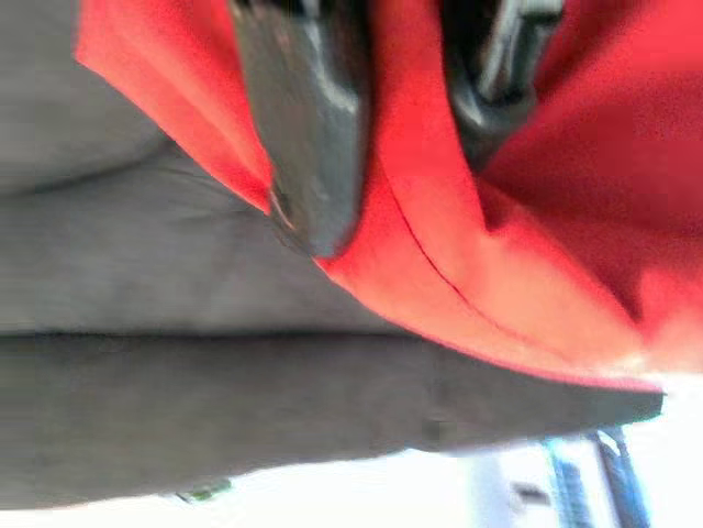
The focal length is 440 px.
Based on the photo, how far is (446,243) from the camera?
0.064 metres

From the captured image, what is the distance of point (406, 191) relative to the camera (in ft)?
0.202

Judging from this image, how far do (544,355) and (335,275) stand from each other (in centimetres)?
4.1

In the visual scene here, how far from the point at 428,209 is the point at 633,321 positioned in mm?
43

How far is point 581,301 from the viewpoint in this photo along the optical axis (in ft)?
0.231

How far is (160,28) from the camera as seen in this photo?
86mm

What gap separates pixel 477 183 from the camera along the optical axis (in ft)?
0.225

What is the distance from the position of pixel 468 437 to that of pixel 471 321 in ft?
2.788

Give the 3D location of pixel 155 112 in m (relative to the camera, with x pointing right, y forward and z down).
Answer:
(-0.048, 0.103, -0.036)

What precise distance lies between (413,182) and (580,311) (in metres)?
0.036

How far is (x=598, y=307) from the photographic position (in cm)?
7.2

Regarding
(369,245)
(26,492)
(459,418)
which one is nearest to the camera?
(369,245)

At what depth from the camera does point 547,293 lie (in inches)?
2.70

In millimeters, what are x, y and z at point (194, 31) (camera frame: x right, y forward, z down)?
(-30, 82, -44)

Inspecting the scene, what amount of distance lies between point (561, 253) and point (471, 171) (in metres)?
0.019

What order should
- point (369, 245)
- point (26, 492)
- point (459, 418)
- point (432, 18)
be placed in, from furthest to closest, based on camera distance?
point (459, 418) > point (26, 492) > point (369, 245) > point (432, 18)

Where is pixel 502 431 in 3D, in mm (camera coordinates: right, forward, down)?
(292, 857, 335)

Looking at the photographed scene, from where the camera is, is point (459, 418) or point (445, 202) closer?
point (445, 202)

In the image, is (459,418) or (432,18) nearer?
(432,18)

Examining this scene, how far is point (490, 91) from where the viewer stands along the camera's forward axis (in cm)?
5.8

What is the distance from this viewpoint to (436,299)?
0.238 feet

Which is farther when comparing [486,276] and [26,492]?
[26,492]
